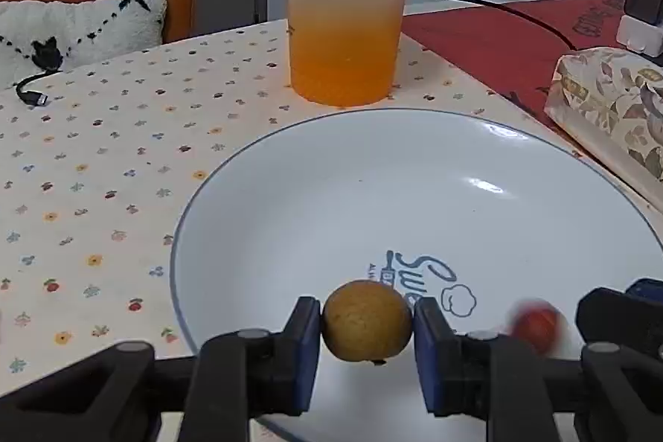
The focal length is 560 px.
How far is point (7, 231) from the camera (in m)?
0.252
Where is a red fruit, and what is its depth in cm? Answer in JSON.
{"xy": [539, 321], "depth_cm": 18.8}
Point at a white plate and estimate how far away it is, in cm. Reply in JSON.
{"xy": [464, 210], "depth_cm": 27.6}
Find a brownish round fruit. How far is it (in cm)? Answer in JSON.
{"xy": [369, 325], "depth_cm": 13.9}
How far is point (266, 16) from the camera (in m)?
1.805
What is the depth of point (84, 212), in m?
0.269
